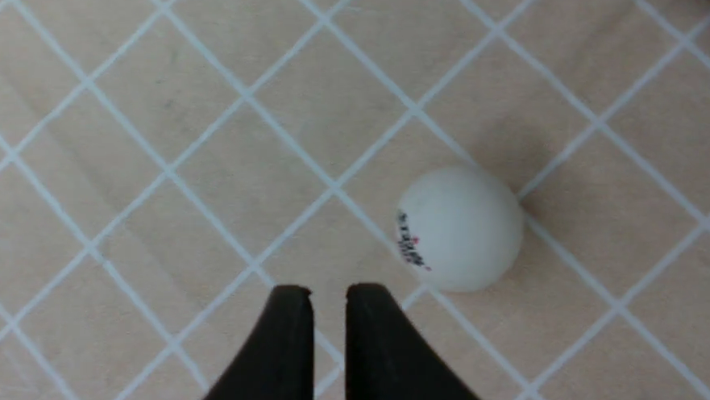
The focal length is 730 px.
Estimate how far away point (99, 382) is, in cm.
26.3
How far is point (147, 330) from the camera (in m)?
0.263
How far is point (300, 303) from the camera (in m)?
0.106
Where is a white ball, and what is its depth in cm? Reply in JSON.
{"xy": [459, 211], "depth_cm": 21.6}
